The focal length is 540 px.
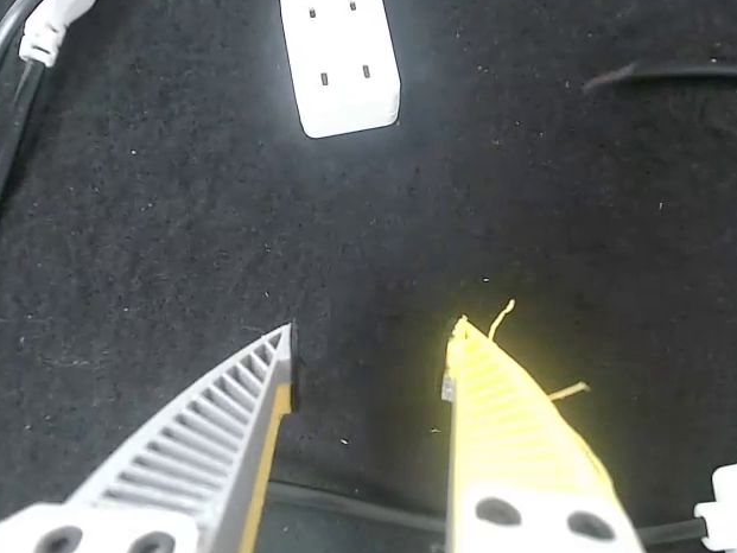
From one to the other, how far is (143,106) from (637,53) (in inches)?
6.39

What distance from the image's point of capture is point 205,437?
9.0 cm

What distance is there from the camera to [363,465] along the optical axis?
0.501ft

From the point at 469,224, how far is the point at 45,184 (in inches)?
5.17

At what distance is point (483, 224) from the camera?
0.547 feet

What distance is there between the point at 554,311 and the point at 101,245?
0.14 metres

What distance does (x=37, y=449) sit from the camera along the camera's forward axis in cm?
15.1

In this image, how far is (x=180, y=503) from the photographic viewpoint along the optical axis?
0.254ft

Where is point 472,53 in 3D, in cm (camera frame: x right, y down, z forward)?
(3.4, -7.2, 17.5)

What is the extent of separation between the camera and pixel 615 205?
17.2cm

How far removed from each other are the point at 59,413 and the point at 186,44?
4.73 inches

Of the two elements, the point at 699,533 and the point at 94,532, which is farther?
the point at 699,533

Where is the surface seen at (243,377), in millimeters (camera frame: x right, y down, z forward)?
(-25, 20, 107)

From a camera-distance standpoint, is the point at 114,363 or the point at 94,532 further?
the point at 114,363

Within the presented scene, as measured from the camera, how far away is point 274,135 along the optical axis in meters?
0.17

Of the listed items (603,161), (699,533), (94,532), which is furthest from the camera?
(603,161)

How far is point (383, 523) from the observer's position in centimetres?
15.0

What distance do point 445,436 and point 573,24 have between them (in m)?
0.14

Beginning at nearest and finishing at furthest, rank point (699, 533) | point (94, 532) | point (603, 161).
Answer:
1. point (94, 532)
2. point (699, 533)
3. point (603, 161)

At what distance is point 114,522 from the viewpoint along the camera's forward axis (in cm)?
7.0

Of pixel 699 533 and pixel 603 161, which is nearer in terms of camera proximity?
pixel 699 533

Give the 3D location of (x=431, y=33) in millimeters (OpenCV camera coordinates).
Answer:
(21, -79, 176)

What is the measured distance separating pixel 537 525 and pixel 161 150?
147 mm
